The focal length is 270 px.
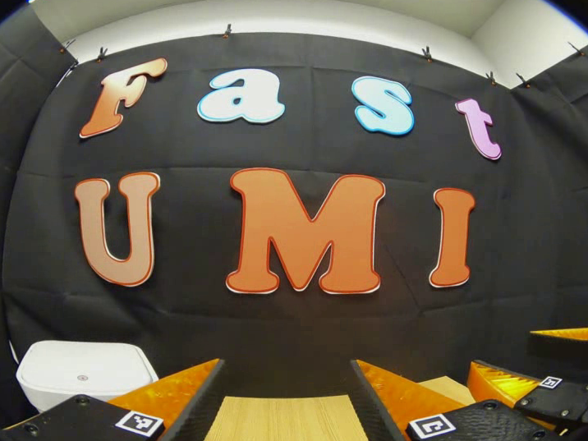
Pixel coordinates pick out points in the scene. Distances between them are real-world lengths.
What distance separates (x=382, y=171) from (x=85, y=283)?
0.92 m

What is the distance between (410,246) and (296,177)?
1.162 ft

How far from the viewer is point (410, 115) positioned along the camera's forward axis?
71.3 cm

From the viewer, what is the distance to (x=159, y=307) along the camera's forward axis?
0.58 meters

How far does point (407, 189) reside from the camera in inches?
26.06

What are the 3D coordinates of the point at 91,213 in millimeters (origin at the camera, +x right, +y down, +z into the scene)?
(-589, -34, 604)

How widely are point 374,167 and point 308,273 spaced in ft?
1.19

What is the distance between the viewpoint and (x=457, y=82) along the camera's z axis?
0.80m

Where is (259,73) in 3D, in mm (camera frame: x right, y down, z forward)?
(-108, -563, 751)

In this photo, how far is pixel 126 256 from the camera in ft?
1.98

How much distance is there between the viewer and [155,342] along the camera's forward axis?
1.839 feet

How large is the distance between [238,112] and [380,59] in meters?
0.60

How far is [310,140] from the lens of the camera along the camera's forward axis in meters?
0.69

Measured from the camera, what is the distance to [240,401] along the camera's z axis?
0.55 m

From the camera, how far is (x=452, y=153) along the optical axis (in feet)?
2.30

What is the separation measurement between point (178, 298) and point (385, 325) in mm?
538

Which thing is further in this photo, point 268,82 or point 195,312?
point 268,82

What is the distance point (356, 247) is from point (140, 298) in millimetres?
577

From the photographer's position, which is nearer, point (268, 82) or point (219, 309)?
point (219, 309)

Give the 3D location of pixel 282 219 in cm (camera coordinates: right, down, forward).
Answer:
(-2.6, -0.2, 61.8)
